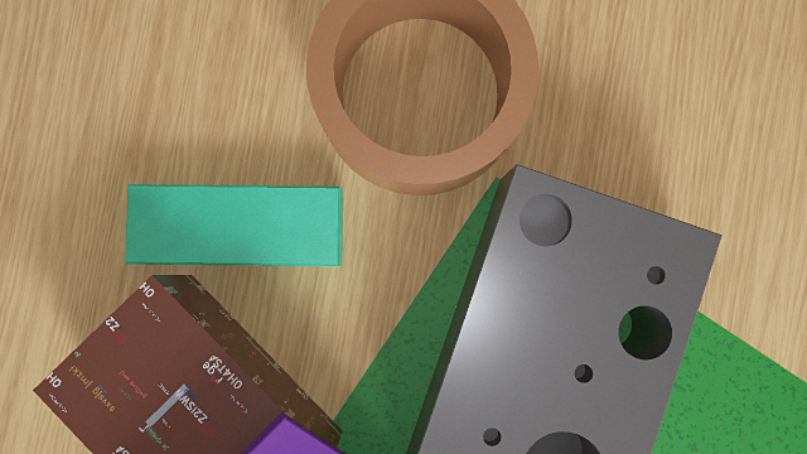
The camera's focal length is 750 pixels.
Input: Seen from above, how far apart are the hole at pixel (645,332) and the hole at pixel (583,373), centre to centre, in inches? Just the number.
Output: 1.2
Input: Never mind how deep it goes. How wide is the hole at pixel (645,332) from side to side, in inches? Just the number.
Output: 0.9
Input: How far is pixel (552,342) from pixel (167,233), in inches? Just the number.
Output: 7.1
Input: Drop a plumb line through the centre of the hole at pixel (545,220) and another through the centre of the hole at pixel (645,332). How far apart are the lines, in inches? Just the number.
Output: 2.4
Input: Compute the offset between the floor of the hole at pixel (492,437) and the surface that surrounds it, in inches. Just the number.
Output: 0.4
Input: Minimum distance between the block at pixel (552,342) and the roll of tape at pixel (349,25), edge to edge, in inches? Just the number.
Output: 0.3
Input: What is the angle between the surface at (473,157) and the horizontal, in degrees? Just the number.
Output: 0
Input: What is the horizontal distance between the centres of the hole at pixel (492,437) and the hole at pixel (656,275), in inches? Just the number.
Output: 3.7
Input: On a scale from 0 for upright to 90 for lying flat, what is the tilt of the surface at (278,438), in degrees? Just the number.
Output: 48
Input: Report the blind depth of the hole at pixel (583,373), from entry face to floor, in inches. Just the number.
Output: 0.5
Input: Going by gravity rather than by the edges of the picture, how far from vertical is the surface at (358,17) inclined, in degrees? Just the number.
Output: 1
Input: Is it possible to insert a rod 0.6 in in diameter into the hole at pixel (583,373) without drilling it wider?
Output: No
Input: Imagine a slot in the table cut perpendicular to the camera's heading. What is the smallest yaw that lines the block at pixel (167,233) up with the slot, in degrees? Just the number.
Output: 1
